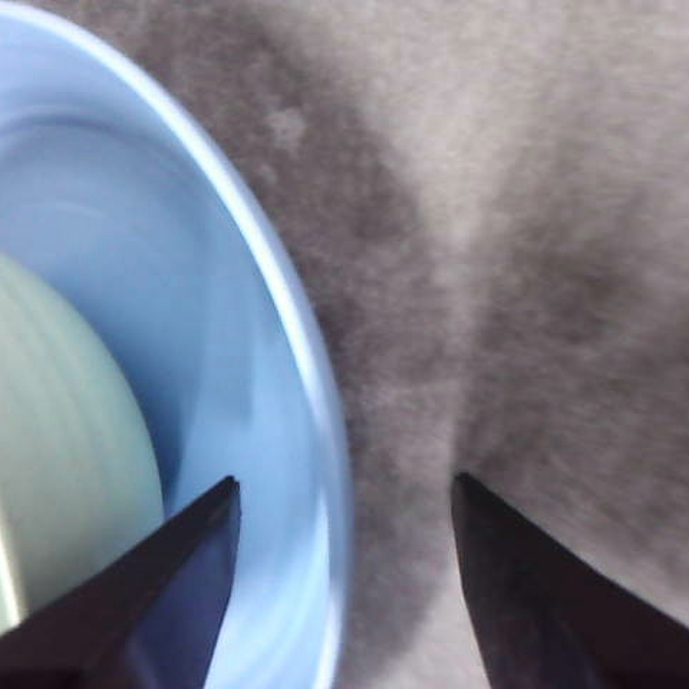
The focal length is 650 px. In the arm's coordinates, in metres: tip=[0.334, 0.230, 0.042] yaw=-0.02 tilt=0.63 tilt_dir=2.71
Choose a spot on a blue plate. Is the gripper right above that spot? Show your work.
Blue plate: pixel (23, 137)
Spot straight below the gripper: (348, 497)
Error right in the picture ≈ -0.091 m
Error up in the picture ≈ 0.073 m
Picture right, in the arm's axes = (cos(yaw), sin(yaw)) = (cos(-0.02), sin(-0.02)) = (1.000, -0.020)
Picture up, in the arm's axes = (-sin(yaw), cos(yaw)) = (0.020, 1.000)
Move = error right × picture right + error up × picture up = -0.091 × (1.000, -0.020) + 0.073 × (0.020, 1.000) = (-0.090, 0.075) m
Goal = tip + move = (0.334, 0.230) + (-0.090, 0.075) = (0.244, 0.305) m
Distance to move = √((-0.090)² + 0.075²) = 0.117 m
Lined up (within 0.02 m)? 0.117 ≥ 0.02, so no
